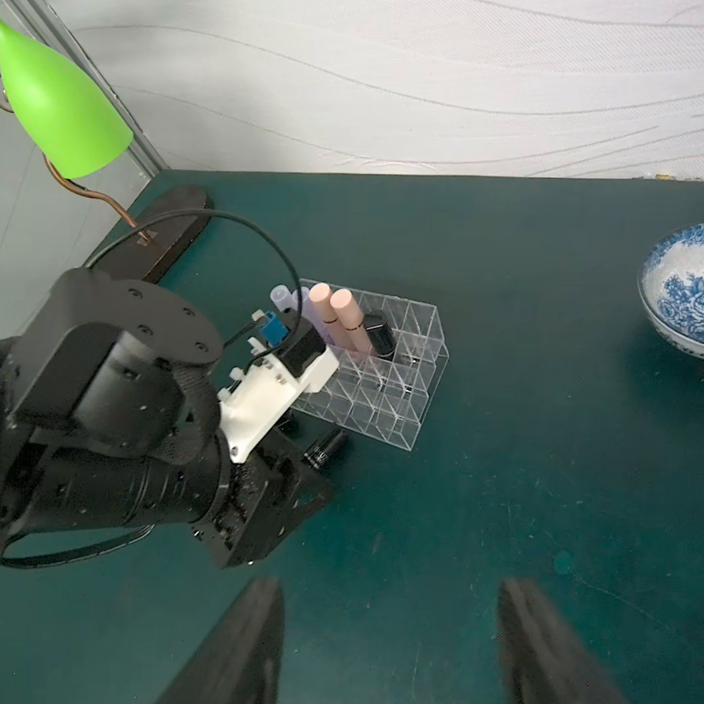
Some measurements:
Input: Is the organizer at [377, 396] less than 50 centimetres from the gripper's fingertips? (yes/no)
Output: yes
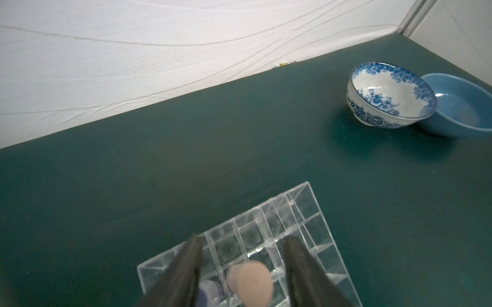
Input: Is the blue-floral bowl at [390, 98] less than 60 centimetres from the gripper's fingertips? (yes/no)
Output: yes
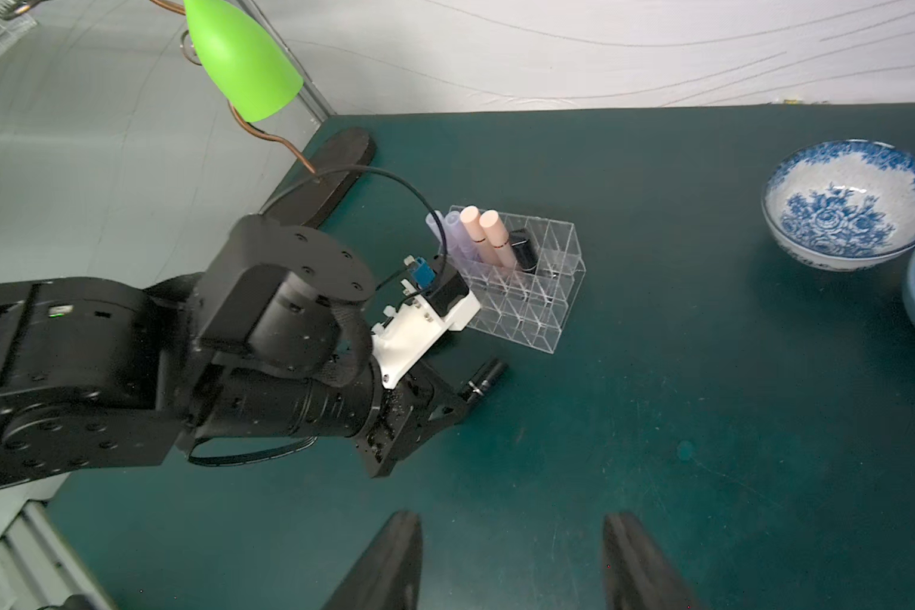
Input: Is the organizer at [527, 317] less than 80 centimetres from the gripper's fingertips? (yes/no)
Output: yes
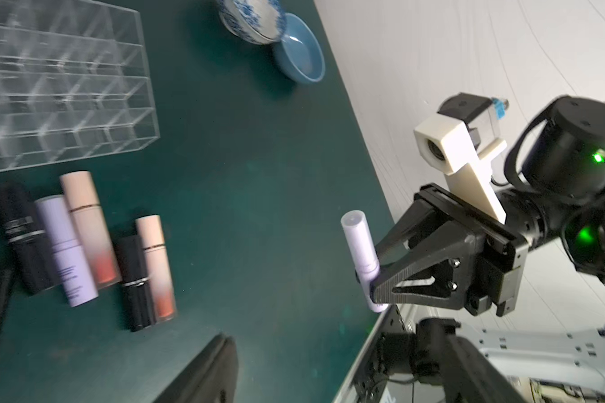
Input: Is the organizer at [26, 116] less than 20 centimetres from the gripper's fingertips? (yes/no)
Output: no
